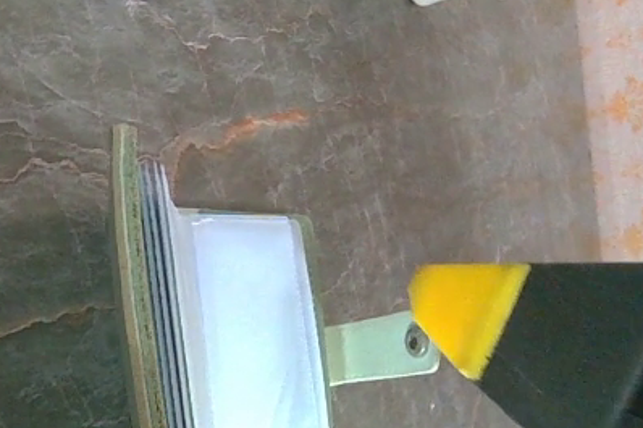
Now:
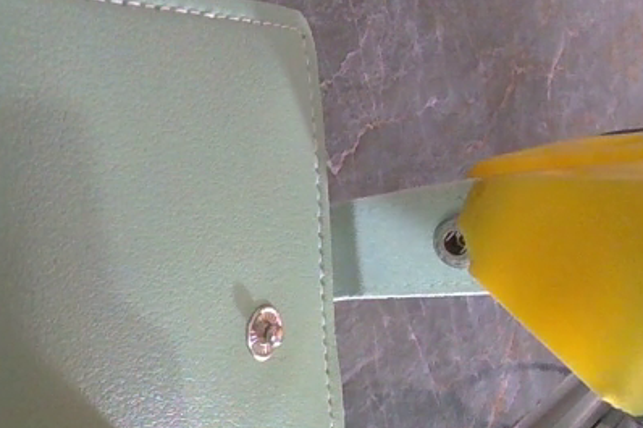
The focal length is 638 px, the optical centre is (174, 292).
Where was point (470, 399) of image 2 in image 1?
out of view
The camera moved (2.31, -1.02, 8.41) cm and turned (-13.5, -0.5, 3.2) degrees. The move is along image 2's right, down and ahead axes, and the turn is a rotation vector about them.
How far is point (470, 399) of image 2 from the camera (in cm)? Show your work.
Same point in image 1: out of view, so can't triangulate
Depth ≈ 22.2 cm
